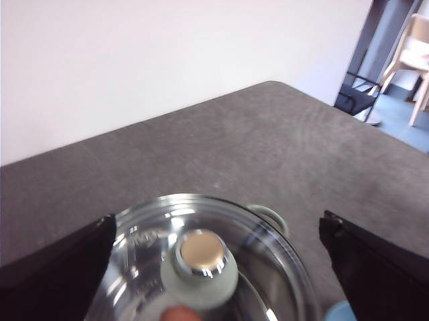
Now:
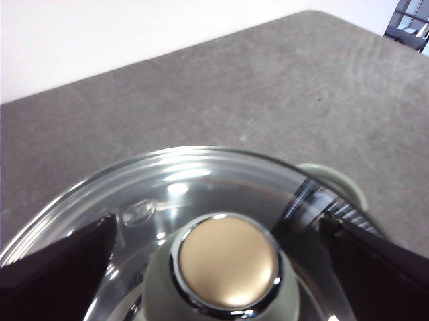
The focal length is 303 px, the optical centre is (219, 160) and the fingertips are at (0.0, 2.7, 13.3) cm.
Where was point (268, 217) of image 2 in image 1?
[232, 241]
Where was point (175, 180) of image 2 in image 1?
[173, 216]
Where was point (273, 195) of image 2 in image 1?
[233, 226]
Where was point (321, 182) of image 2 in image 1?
[261, 217]
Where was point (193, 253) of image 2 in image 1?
[187, 247]
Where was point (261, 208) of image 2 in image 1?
[225, 233]
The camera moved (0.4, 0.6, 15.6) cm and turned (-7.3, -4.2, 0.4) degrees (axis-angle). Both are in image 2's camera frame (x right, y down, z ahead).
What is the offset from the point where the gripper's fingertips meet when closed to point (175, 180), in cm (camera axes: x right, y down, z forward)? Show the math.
Same point in image 1: (173, 216)
Lens distortion: small
Corrected for the turn = (173, 216) rotated by (7.3, 4.2, -0.4) degrees = (196, 177)
Parallax in x = 196 - 175 = 21 px
Pixels from centre = 196 - 219 = -23 px
Depth = (focal length * move right - pixels from centre * move ahead) / parallax = (303 * 0.4 - (-23) * 15.6) / 21 = (121.2 - (-358.8)) / 21 = 480 / 21 = 22.9 cm
Right of the camera = (x - centre x) * depth / focal length = (175 - 219) * 22.9 / 303 = -3.3 cm
Down from the camera = (y - centre y) * depth / focal length = (180 - 160) * 22.9 / 303 = 1.5 cm
From the fingertips = (right, down, depth) - fingertips = (-3.3, 1.5, 22.9) - (0.0, 2.7, 13.3) = (-3.3, -1.2, 9.6) cm
Between the fingers? no
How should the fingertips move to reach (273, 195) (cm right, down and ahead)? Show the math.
Same point in image 1: (233, 226)
Lens distortion: small
Corrected for the turn = (233, 226) rotated by (7.3, 4.2, -0.4) degrees = (255, 187)
Parallax in x = 255 - 273 = -18 px
Pixels from centre = 255 - 219 = 36 px
Depth = (focal length * move right - pixels from centre * move ahead) / parallax = (303 * 0.4 - 36 * 15.6) / (-18) = (121.2 - 561.6) / (-18) = -440.4 / (-18) = 24.5 cm
Right of the camera = (x - centre x) * depth / focal length = (273 - 219) * 24.5 / 303 = 4.4 cm
Down from the camera = (y - centre y) * depth / focal length = (195 - 160) * 24.5 / 303 = 2.8 cm
From the fingertips = (right, down, depth) - fingertips = (4.4, 2.8, 24.5) - (0.0, 2.7, 13.3) = (4.4, 0.1, 11.2) cm
Between the fingers? no
